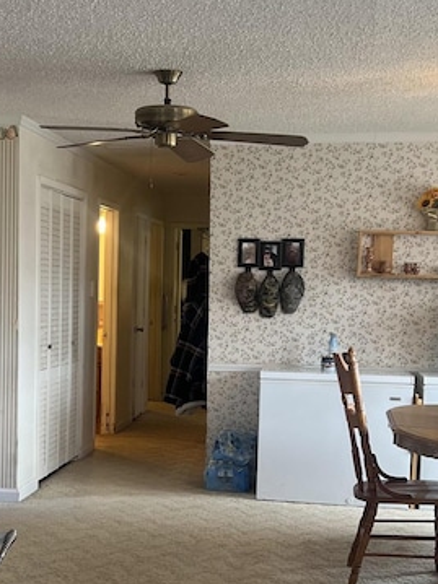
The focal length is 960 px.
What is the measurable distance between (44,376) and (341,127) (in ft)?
8.11

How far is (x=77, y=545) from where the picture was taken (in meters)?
4.79

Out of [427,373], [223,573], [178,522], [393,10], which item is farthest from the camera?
[427,373]

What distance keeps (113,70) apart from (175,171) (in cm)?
393

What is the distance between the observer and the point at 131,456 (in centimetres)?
744

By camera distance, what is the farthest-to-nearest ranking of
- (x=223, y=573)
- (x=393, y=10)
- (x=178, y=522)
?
(x=178, y=522) > (x=223, y=573) > (x=393, y=10)

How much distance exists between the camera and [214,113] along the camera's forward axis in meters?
5.67

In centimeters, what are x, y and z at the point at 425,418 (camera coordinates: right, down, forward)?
(93, 58, 442)

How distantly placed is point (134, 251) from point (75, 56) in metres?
5.00

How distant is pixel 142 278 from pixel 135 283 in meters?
0.28

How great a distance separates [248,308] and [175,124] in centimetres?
235

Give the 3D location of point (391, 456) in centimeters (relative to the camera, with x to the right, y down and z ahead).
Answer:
(102, 99, 580)

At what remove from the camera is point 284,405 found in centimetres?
594

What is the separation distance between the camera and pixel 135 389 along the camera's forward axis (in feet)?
31.7

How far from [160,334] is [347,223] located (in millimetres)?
4818

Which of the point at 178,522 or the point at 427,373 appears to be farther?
the point at 427,373

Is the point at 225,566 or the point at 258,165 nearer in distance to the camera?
the point at 225,566

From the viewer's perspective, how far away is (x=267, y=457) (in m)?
5.96

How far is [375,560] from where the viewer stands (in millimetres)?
4790

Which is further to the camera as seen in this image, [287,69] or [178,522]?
[178,522]

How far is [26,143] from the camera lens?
5.79 m

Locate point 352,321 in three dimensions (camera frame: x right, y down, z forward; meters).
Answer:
(0.87, 0.20, 6.48)

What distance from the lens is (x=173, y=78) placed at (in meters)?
4.58
